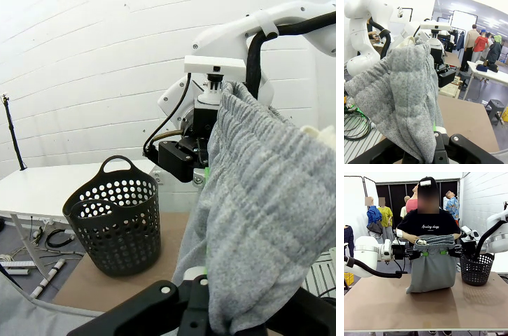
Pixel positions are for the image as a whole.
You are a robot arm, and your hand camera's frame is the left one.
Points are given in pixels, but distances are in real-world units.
- What's the length of the vector from pixel column 143, row 14 to pixel column 253, row 242?
- 1.80 meters
- Estimate the distance from the camera to the grey cloth at pixel column 271, row 203.
- 0.08 meters
- How far is pixel column 78, row 94 from me, looking through this camera?
- 1.81 meters
